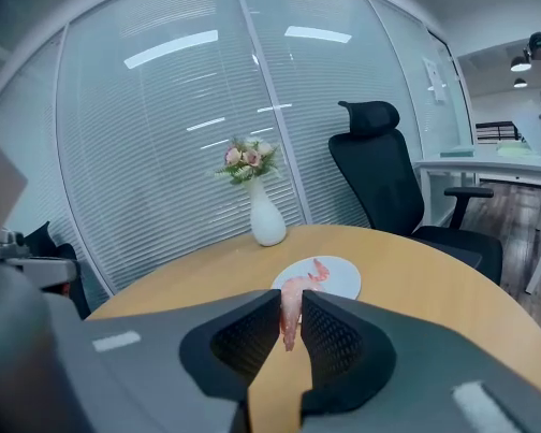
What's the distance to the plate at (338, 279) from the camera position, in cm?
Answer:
24.1
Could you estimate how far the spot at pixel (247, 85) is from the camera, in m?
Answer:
0.593
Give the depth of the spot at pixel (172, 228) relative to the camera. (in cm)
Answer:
66.0
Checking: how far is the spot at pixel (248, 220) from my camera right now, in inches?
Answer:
28.2
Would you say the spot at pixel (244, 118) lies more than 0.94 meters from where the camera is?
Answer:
No
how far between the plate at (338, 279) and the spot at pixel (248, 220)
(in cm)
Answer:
52.5
